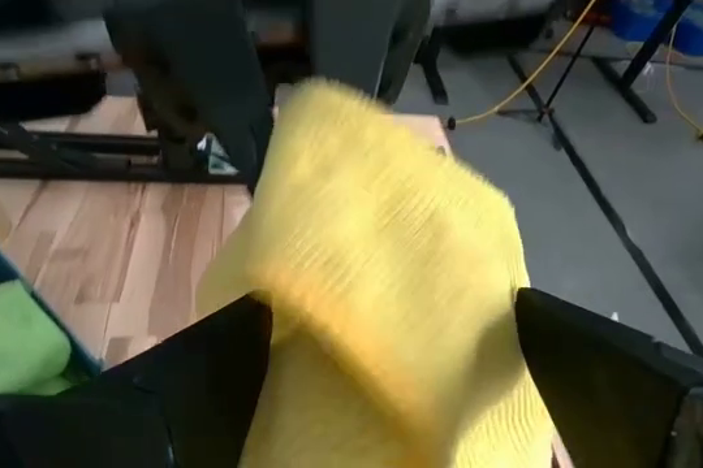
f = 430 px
Is the gripper to the left of the green microfiber towel near (x=3, y=346) in the image? Reply YES or NO. NO
Based on the hand-eye camera, up or down to aim at the yellow microfiber towel near (x=372, y=247)? up
Depth to the green microfiber towel near (x=3, y=346), please. Give it in inches. 12.3
